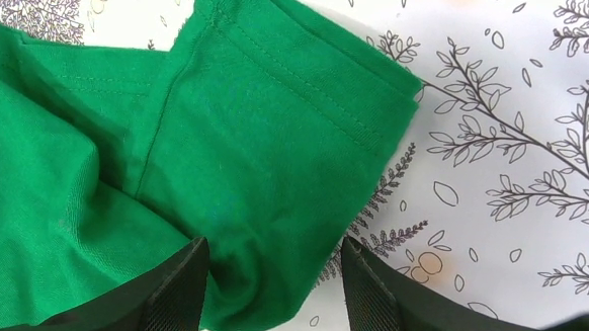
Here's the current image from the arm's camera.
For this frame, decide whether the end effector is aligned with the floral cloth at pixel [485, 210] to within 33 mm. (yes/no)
no
